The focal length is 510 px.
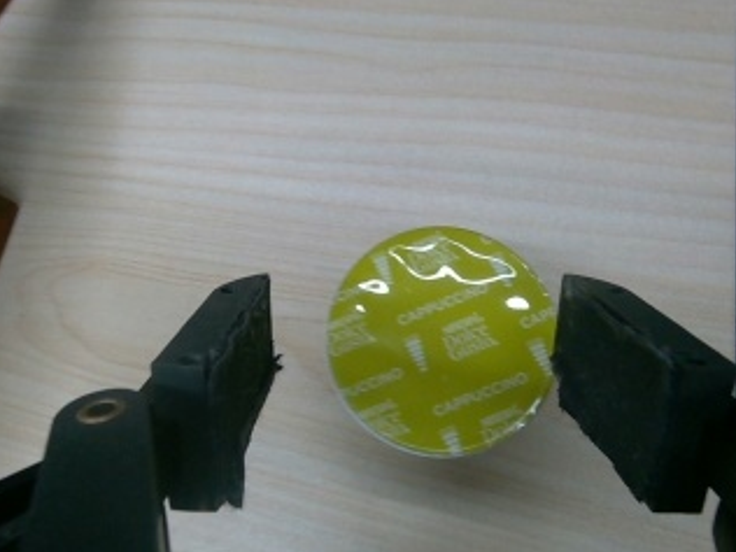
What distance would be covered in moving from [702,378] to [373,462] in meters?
0.099

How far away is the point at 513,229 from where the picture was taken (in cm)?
15.6

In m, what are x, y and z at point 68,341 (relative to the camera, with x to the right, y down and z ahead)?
(-0.100, 0.022, 0.169)

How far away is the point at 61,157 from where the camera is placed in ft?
0.616

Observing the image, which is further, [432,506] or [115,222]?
[115,222]

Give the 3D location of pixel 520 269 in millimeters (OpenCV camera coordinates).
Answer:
(35, -2, 115)

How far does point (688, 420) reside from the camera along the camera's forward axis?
0.216 ft

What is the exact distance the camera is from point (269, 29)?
18.9 centimetres

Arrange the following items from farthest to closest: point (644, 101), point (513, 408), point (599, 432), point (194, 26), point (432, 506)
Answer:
point (194, 26) > point (644, 101) > point (432, 506) > point (513, 408) > point (599, 432)

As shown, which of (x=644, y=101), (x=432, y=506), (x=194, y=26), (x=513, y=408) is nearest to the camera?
(x=513, y=408)

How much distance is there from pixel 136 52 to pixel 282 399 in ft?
0.479

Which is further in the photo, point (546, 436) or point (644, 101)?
point (644, 101)

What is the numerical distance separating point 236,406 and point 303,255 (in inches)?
3.76

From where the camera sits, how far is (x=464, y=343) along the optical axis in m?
0.116

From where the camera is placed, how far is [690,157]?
0.153 m

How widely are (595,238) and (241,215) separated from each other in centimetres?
11.3

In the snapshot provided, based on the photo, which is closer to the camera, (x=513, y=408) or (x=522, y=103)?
(x=513, y=408)

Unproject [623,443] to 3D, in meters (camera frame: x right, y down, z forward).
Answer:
(0.038, 0.025, 0.076)

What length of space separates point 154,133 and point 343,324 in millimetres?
118

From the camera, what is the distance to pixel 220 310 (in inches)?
3.08

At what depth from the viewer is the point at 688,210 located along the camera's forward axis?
0.150 metres

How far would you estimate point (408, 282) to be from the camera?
120 millimetres
